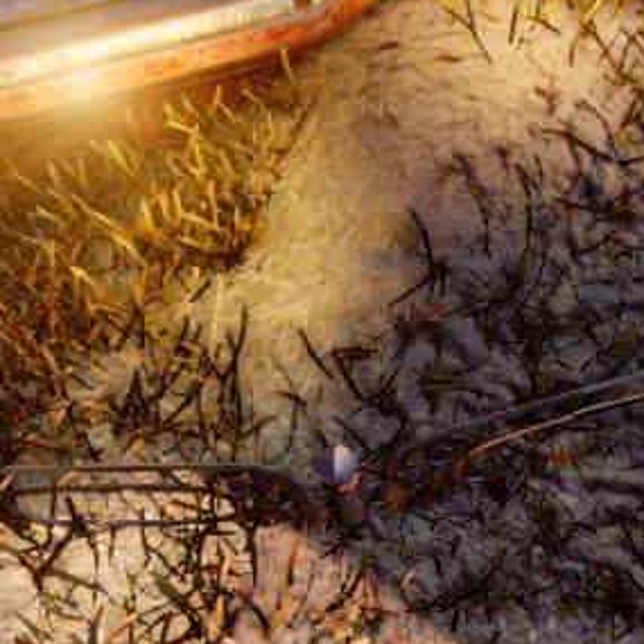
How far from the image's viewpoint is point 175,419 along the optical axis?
3.83m

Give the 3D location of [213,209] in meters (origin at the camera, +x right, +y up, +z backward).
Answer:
(-0.56, 0.59, -4.06)

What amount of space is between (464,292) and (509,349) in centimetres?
34

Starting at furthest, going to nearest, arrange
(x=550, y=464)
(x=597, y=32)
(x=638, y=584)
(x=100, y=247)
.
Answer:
(x=100, y=247), (x=597, y=32), (x=550, y=464), (x=638, y=584)

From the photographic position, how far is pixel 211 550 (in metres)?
3.32

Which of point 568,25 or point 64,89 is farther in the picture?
point 568,25

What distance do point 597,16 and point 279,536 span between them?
340cm

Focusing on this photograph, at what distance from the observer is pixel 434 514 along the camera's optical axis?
320cm

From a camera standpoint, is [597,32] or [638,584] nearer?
[638,584]

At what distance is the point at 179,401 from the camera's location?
389 centimetres

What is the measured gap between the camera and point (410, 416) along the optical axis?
3.45m

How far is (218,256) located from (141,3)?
1.35m

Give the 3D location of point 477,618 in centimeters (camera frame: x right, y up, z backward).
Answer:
(67, -126, -294)

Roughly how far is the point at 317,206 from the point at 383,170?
413mm

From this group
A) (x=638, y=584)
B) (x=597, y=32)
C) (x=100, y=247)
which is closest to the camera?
(x=638, y=584)

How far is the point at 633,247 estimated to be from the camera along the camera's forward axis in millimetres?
3244

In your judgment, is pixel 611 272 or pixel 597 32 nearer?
pixel 611 272

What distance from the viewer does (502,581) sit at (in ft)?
9.81

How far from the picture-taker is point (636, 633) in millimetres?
2849

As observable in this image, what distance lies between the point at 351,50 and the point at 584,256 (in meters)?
1.90

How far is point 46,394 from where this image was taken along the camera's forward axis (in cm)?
411

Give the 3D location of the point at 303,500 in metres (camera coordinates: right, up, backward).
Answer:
(-0.06, -0.76, -3.02)

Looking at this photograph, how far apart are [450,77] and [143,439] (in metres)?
2.51
